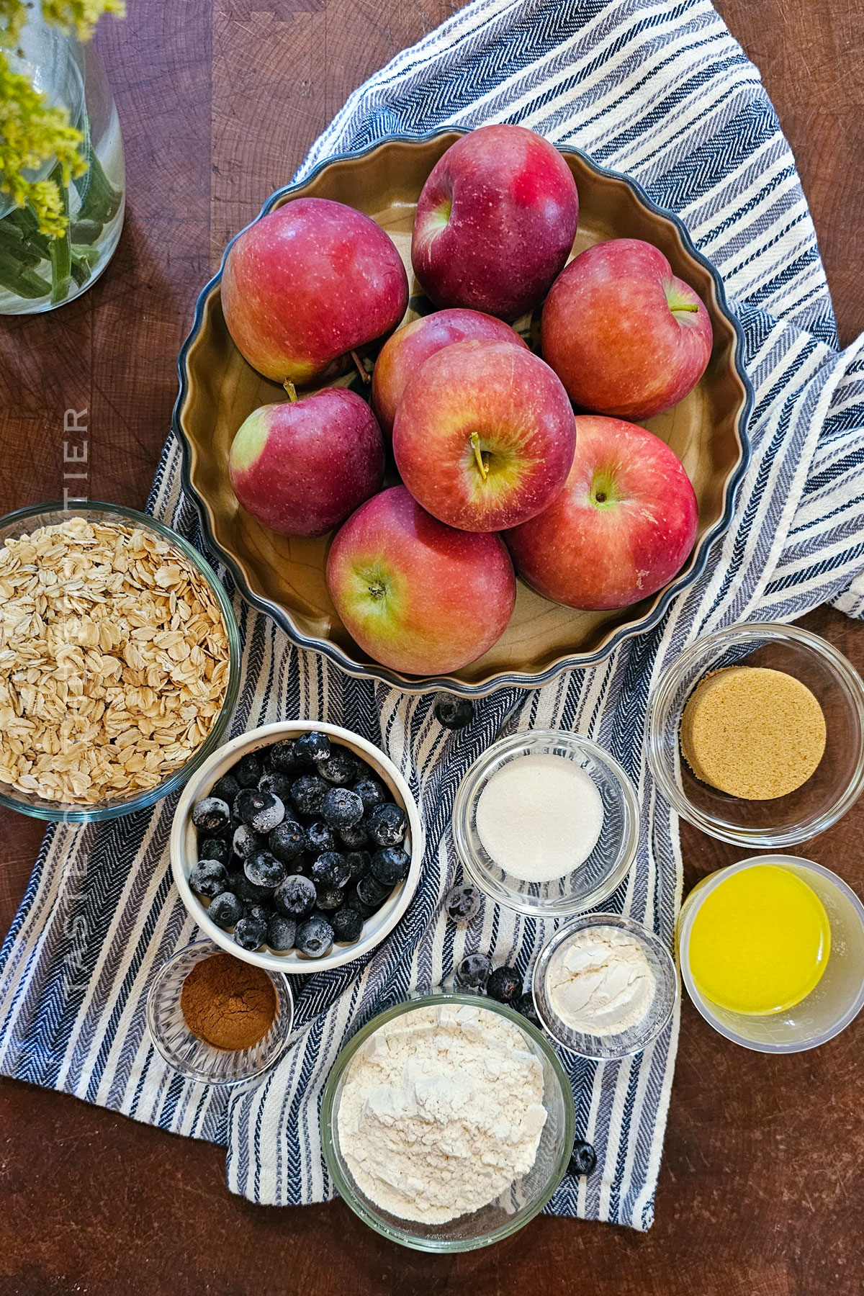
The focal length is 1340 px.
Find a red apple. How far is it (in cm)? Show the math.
Pixel: (494, 220)
Edge pixels: (465, 304), (525, 129)
Span in the image = sqrt((525 - 465)^2 + (304 - 129)^2) = 185 px
True span ≈ 7.4 cm
Distance = focal length * true span / span in the image = 1340 * 7.4 / 185 = 53.6 cm
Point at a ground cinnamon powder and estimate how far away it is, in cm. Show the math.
Pixel: (228, 1002)
Edge pixels: (189, 973), (267, 1030)
Span in the image = sqrt((267 - 189)^2 + (1030 - 973)^2) = 97 px
True span ≈ 4.4 cm
Distance = focal length * true span / span in the image = 1340 * 4.4 / 97 = 60.8 cm
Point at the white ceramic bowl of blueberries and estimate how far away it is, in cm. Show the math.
Pixel: (298, 845)
Edge pixels: (194, 918), (399, 772)
Span in the image = sqrt((399 - 194)^2 + (918 - 772)^2) = 252 px
True span ≈ 11.0 cm
Distance = focal length * true span / span in the image = 1340 * 11.0 / 252 = 58.5 cm
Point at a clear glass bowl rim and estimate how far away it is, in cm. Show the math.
Pixel: (348, 1186)
Edge pixels: (433, 1251), (451, 994)
Span in the image = sqrt((451 - 433)^2 + (1251 - 994)^2) = 258 px
True span ≈ 11.6 cm
Distance = focal length * true span / span in the image = 1340 * 11.6 / 258 = 60.2 cm
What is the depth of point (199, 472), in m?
0.574
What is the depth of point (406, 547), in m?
0.540
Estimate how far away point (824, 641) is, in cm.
61.8
